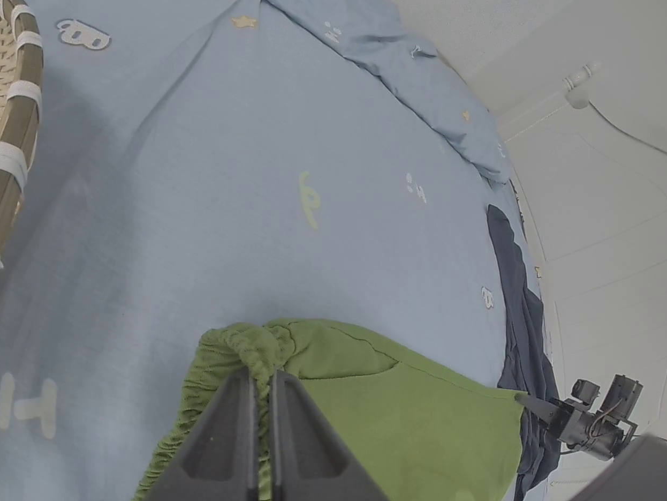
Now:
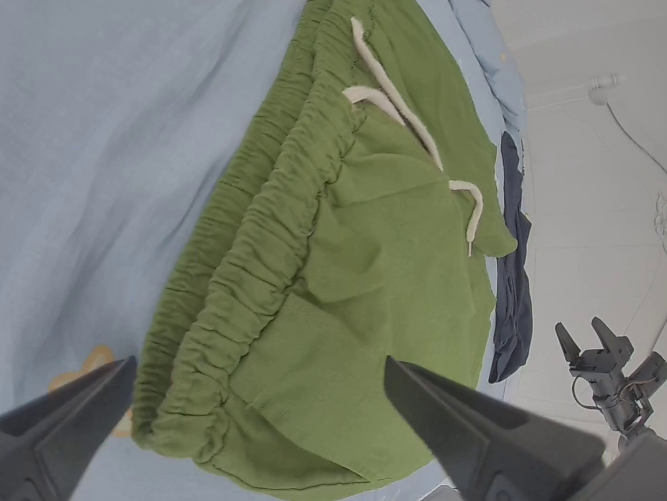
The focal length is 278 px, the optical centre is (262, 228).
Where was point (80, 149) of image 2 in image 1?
out of view
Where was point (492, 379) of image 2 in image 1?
out of view
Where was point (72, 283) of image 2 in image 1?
moved
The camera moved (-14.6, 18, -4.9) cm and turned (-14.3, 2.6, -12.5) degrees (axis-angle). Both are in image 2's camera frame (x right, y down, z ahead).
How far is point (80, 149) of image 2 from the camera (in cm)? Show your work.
Same point in image 1: out of view, so can't triangulate
Estimated depth ≈ 8.1 cm
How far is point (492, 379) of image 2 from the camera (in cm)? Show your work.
Same point in image 1: out of view, so can't triangulate
Estimated depth ≈ 43.5 cm
